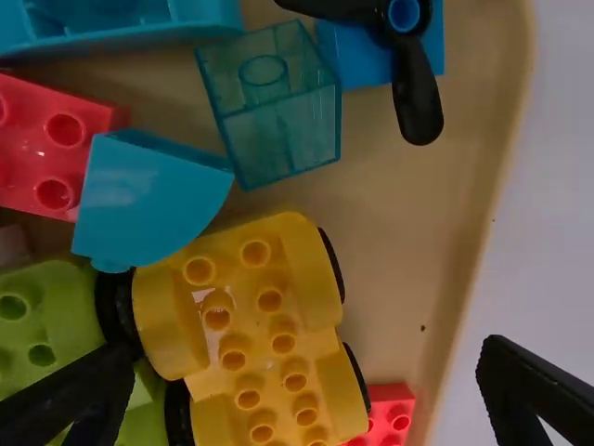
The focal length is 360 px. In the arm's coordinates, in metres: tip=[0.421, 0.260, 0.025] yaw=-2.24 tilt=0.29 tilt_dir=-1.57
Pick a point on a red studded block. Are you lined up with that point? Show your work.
Red studded block: pixel (60, 148)
Going straight down, the gripper lands at: (289, 313)
Offset right in the picture ≈ -0.058 m
Offset up in the picture ≈ 0.054 m
Picture right, in the arm's axes = (cos(yaw), sin(yaw)) = (cos(-2.24), sin(-2.24)) = (-0.620, -0.784)
Picture up, in the arm's axes = (-sin(yaw), cos(yaw)) = (0.784, -0.620)
Move = offset right * picture right + offset up * picture up = -0.058 * (-0.620, -0.784) + 0.054 * (0.784, -0.620) = (0.078, 0.012) m
Goal = tip + move = (0.421, 0.260) + (0.078, 0.012) = (0.499, 0.272) m
Length of the move = sqrt(0.078^2 + 0.012^2) = 0.079 m
Lined up (within 0.02 m)? 0.079 >= 0.02, so no
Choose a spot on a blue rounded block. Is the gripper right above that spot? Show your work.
Blue rounded block: pixel (148, 200)
Going straight down, the gripper lands at: (289, 313)
Offset right in the picture ≈ -0.037 m
Offset up in the picture ≈ 0.041 m
Picture right, in the arm's axes = (cos(yaw), sin(yaw)) = (cos(-2.24), sin(-2.24)) = (-0.620, -0.784)
Picture up, in the arm's axes = (-sin(yaw), cos(yaw)) = (0.784, -0.620)
Move = offset right * picture right + offset up * picture up = -0.037 * (-0.620, -0.784) + 0.041 * (0.784, -0.620) = (0.055, 0.004) m
Goal = tip + move = (0.421, 0.260) + (0.055, 0.004) = (0.476, 0.264) m
Length of the move = sqrt(0.055^2 + 0.004^2) = 0.055 m
Lined up (within 0.02 m)? 0.055 >= 0.02, so no
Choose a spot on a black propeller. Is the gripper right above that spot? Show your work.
Black propeller: pixel (417, 94)
Going straight down, the gripper lands at: (289, 313)
Offset right in the picture ≈ 0.034 m
Offset up in the picture ≈ 0.066 m
Picture right, in the arm's axes = (cos(yaw), sin(yaw)) = (cos(-2.24), sin(-2.24)) = (-0.620, -0.784)
Picture up, in the arm's axes = (-sin(yaw), cos(yaw)) = (0.784, -0.620)
Move = offset right * picture right + offset up * picture up = 0.034 * (-0.620, -0.784) + 0.066 * (0.784, -0.620) = (0.031, -0.068) m
Goal = tip + move = (0.421, 0.260) + (0.031, -0.068) = (0.452, 0.192) m
Length of the move = sqrt(0.031^2 + (-0.068)^2) = 0.075 m
Lined up (within 0.02 m)? 0.075 >= 0.02, so no
